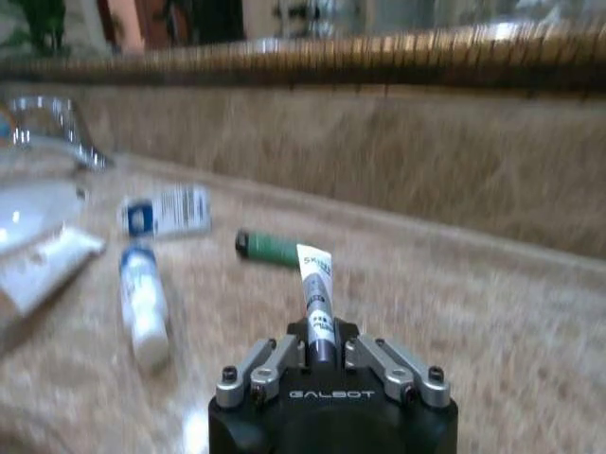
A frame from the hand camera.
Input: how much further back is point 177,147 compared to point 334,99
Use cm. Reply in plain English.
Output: Looks like 21.9 cm.
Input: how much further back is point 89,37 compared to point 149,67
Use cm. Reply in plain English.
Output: Looks like 81.6 cm.
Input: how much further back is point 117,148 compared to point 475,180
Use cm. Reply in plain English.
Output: Looks like 41.9 cm.
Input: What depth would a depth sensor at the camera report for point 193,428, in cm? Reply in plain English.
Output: It's 22.7 cm away.
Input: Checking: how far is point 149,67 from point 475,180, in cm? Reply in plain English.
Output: Estimated: 60.2 cm.
